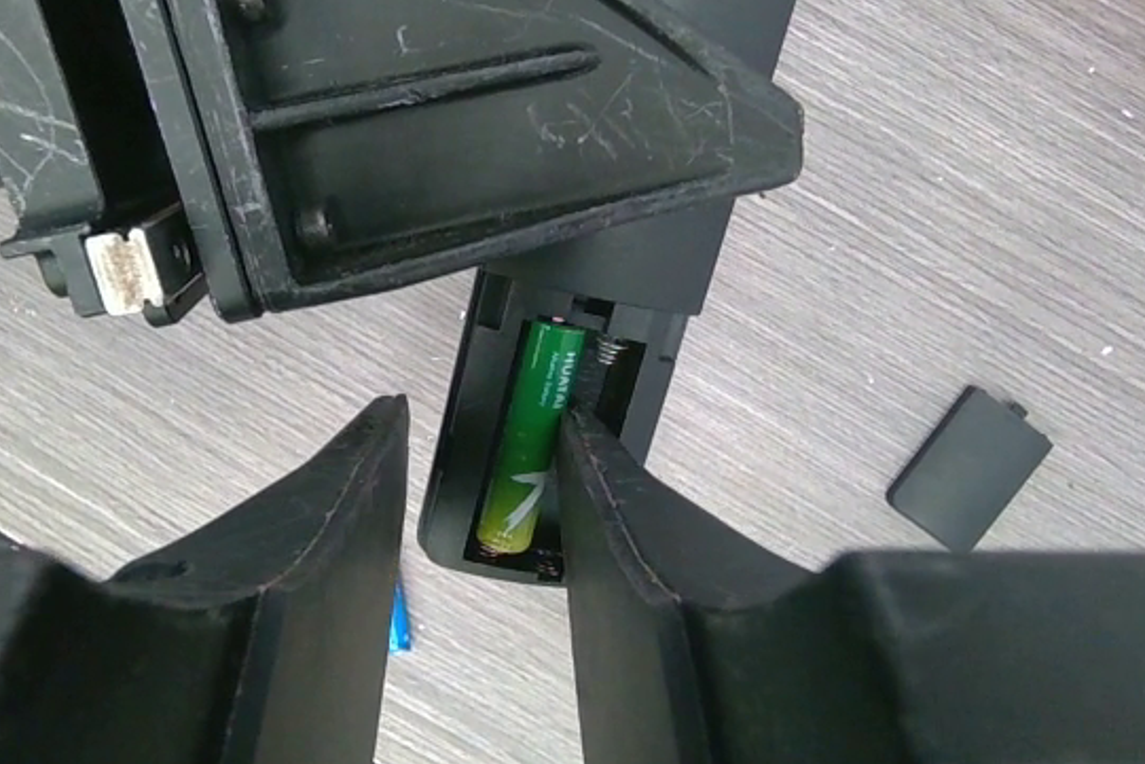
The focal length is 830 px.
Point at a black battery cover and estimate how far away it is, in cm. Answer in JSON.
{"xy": [968, 468], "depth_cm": 31.4}
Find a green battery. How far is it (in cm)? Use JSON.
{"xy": [534, 432], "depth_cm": 14.0}
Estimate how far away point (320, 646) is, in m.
0.072
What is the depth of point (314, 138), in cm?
11.2
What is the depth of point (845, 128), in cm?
31.6
